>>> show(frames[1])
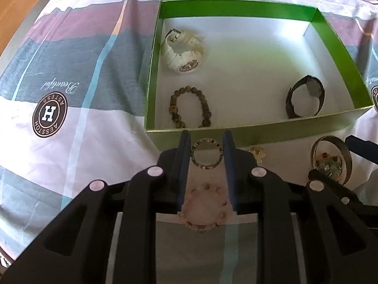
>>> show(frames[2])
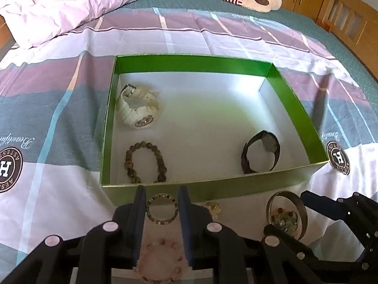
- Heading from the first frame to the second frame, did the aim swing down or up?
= up
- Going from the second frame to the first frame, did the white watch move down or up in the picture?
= up
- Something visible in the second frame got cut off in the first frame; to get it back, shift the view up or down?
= up
